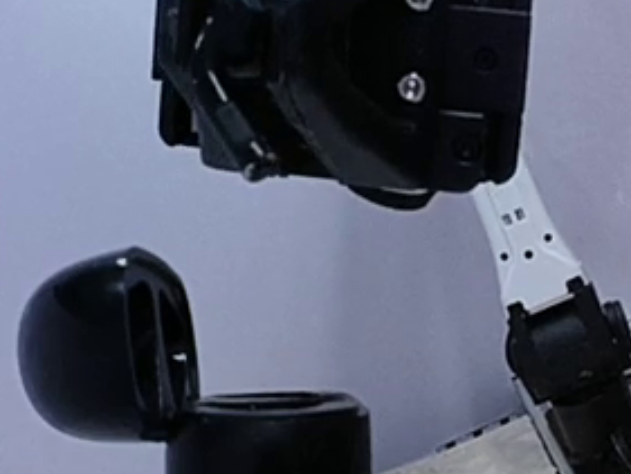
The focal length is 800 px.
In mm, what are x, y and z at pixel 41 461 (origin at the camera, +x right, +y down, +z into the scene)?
(-313, 268, 865)

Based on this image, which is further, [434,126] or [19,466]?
[19,466]

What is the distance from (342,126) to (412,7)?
4.0 centimetres

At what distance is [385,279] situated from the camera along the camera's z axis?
804 mm

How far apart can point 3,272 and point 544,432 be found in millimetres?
580

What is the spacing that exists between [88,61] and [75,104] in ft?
0.153

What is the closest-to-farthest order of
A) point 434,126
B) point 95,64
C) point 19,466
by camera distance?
point 434,126 → point 95,64 → point 19,466

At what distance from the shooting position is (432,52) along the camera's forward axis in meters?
0.182

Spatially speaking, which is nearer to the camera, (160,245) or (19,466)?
(160,245)

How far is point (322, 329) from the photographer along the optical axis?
817 mm

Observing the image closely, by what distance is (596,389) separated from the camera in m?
0.567

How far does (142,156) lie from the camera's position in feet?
2.602

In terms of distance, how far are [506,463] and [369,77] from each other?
0.567 meters

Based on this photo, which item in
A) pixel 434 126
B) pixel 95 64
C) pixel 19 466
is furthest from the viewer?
pixel 19 466

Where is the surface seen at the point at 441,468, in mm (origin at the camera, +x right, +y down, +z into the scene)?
(118, 217, 718)

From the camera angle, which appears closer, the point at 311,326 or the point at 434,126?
the point at 434,126

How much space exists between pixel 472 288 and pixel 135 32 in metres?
0.430

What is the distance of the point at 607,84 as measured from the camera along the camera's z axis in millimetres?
758

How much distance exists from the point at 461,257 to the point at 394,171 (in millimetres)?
629

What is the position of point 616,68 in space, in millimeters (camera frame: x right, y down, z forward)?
(307, -164, 755)

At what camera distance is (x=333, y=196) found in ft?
2.591

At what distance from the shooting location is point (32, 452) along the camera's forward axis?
0.864 m

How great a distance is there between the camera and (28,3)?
769mm
